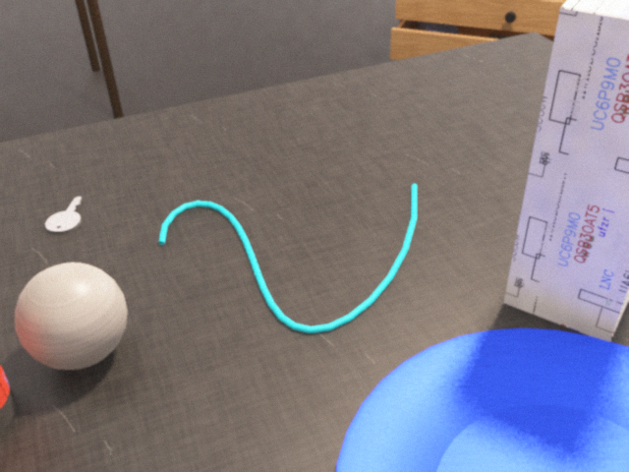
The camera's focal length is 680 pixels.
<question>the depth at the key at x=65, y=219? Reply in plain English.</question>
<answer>The distance from the camera to the key at x=65, y=219 is 56.3 centimetres.</answer>
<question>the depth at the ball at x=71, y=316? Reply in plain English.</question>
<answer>The distance from the camera to the ball at x=71, y=316 is 39.9 centimetres.</answer>
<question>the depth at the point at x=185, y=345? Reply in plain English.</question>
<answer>The distance from the camera to the point at x=185, y=345 is 45.3 centimetres.</answer>
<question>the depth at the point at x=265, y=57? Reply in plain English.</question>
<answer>The distance from the camera to the point at x=265, y=57 is 232.8 centimetres.</answer>
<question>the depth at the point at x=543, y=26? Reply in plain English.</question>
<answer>The distance from the camera to the point at x=543, y=26 is 163.9 centimetres.</answer>
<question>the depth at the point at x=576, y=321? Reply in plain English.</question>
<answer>The distance from the camera to the point at x=576, y=321 is 44.7 centimetres.</answer>
